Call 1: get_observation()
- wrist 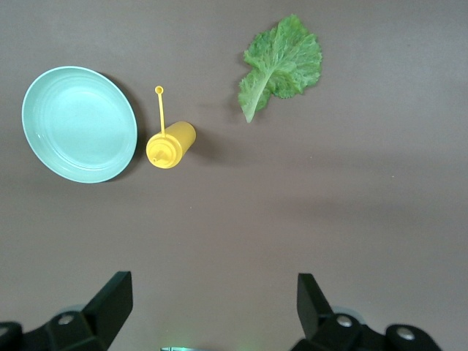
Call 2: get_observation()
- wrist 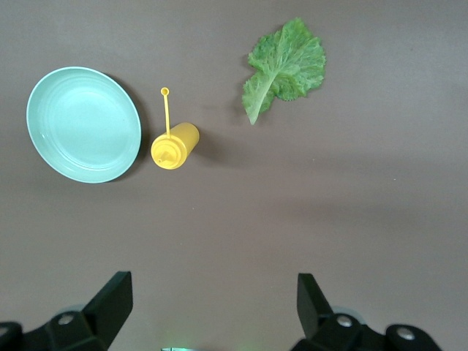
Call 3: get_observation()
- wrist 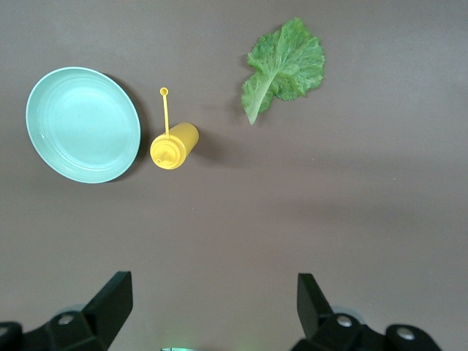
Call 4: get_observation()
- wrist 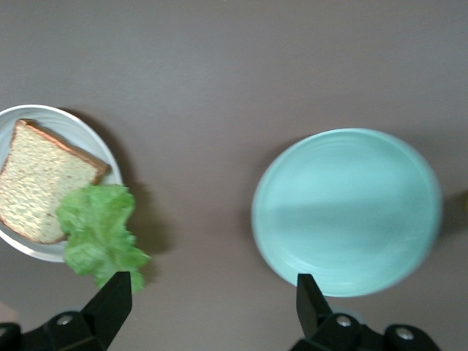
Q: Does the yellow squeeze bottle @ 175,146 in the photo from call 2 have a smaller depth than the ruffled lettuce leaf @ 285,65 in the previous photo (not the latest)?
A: Yes
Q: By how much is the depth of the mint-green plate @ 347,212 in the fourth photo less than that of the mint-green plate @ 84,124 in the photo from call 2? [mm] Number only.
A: 169
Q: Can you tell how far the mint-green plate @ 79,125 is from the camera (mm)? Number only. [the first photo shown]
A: 500
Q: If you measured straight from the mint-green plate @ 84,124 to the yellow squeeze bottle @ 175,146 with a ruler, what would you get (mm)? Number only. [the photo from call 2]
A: 243
